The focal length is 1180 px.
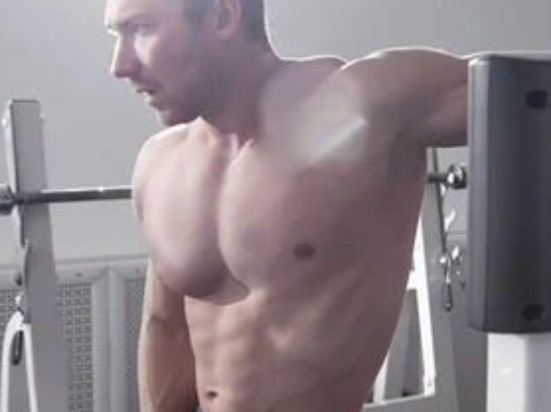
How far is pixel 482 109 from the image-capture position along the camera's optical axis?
0.50 metres

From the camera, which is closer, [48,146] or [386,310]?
[386,310]

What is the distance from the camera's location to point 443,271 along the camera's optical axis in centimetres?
243

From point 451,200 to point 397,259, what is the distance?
2247 mm

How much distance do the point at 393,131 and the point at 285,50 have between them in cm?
188

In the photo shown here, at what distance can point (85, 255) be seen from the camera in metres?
2.98

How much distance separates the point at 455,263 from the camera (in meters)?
2.37

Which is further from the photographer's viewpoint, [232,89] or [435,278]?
[435,278]

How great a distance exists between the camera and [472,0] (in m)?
3.49

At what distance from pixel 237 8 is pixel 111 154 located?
165 cm

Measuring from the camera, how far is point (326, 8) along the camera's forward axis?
321 centimetres

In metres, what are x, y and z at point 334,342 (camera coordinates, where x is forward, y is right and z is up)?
(1.35, 0.07, -0.16)

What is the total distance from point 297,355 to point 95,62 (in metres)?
1.73

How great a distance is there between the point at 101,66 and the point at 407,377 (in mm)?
1200

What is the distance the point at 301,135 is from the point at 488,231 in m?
0.86

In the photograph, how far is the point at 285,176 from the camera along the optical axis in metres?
1.35

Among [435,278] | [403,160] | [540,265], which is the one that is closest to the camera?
[540,265]

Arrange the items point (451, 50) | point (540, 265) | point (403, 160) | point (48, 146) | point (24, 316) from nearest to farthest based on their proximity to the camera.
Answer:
point (540, 265)
point (403, 160)
point (24, 316)
point (48, 146)
point (451, 50)

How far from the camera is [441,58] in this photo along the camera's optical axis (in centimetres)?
134

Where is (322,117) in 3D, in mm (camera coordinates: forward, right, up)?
(1340, 54, 101)

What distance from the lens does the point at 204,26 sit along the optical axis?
1.37 meters

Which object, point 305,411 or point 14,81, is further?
point 14,81

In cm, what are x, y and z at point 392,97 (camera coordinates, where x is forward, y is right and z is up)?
(132, 13, 12)
